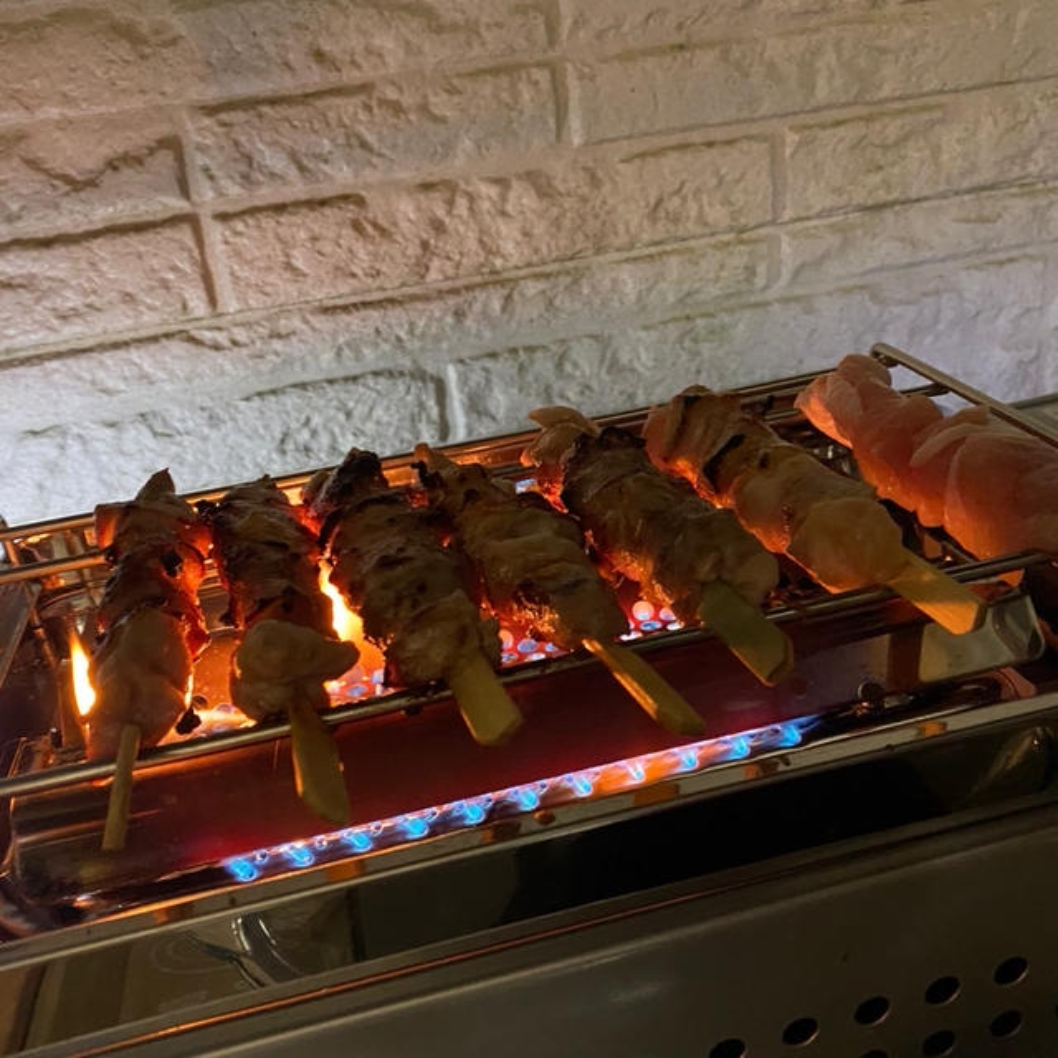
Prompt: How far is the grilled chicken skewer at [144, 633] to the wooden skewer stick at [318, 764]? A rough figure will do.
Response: 3 in.

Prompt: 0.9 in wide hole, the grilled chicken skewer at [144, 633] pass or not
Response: No.

